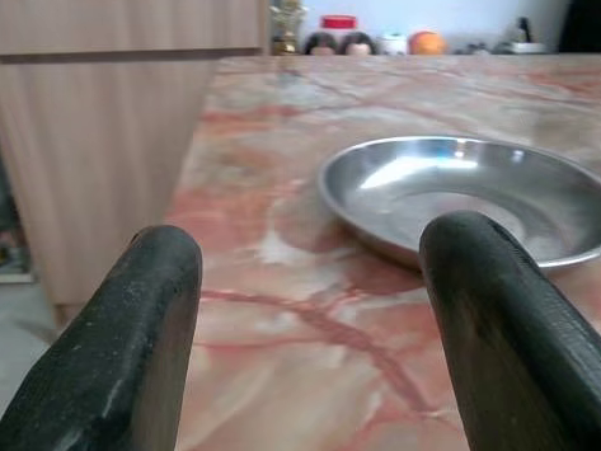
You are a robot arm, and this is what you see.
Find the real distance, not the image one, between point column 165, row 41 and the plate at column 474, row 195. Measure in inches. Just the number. 31
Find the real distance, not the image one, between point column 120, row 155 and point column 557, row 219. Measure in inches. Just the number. 38
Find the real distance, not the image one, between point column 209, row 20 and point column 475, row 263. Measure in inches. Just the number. 39
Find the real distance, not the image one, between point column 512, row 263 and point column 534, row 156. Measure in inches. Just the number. 13
